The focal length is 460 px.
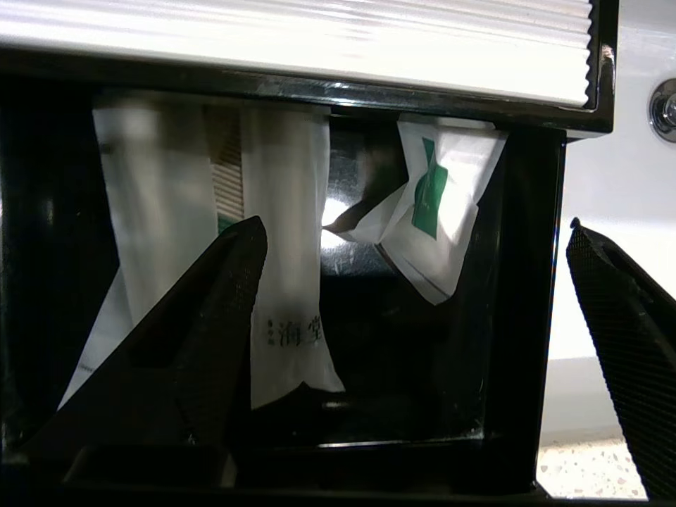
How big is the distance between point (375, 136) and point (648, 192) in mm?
311

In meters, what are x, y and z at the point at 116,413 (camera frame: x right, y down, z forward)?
(-0.029, 0.021, 0.063)

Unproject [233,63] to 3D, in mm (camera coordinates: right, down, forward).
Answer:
(-29, -54, 132)

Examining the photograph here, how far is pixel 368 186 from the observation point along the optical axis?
203mm

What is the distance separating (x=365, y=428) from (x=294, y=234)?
0.096m

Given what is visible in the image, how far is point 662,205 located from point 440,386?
0.312 meters

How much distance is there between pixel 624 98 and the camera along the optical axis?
0.370m

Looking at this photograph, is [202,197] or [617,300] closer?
[617,300]

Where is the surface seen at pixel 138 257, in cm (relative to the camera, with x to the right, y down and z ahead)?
(-7.3, 0.2, 17.4)

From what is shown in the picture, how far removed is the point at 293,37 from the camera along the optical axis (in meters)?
0.134

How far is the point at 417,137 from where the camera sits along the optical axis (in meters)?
0.187

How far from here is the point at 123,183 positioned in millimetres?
172

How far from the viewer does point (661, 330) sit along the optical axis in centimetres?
7.4

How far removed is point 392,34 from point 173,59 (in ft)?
0.211

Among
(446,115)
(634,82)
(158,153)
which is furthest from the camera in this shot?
(634,82)

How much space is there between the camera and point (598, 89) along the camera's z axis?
0.493 ft

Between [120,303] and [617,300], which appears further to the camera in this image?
[120,303]

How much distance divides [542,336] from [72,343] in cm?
19.1

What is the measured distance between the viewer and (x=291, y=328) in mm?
174

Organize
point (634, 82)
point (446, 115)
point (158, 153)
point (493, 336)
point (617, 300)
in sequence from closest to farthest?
point (617, 300)
point (446, 115)
point (158, 153)
point (493, 336)
point (634, 82)

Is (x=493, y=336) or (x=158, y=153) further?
(x=493, y=336)

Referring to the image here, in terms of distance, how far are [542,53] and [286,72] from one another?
88mm

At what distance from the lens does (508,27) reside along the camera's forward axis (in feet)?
0.488
